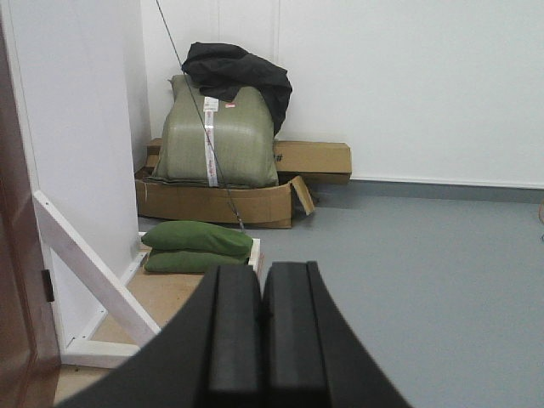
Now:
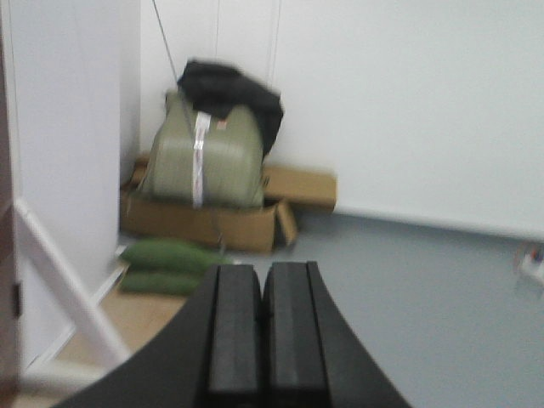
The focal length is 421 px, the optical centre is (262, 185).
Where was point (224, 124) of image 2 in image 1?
[233, 105]
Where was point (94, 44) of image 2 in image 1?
[95, 33]
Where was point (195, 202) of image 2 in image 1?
[210, 183]
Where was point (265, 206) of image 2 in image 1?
[280, 182]
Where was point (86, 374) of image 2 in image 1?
[121, 352]
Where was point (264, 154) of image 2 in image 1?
[275, 131]
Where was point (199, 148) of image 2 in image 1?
[209, 130]
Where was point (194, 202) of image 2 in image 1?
[209, 184]
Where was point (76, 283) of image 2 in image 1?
[102, 267]
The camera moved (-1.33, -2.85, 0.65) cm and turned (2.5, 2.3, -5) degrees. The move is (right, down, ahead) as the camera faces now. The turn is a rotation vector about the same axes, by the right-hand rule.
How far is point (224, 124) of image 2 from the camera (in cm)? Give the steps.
In image 1: (233, 105)
Lens distortion: small
With the camera's turn undone = (233, 105) rotated by (-2.5, -2.3, 5) degrees = (223, 121)
Disparity in y = 121 - 124 = -3 px, too small to triangulate
Depth: about 224.1 cm
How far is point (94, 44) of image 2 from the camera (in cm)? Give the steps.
In image 1: (95, 33)
Lens distortion: small
With the camera's turn undone = (95, 33) rotated by (-2.5, -2.3, 5) degrees = (91, 37)
Disparity in y = 37 - 44 = -7 px, too small to triangulate
Depth: about 142.6 cm
